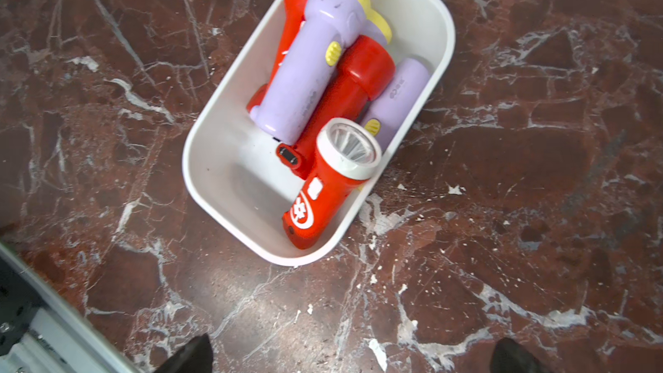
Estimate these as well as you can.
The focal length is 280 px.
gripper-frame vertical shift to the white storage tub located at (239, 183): Down 1.8 in.
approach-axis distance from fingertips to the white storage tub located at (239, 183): 8.3 in.
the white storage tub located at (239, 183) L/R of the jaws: Left.
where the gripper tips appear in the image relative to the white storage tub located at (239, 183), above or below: Below.
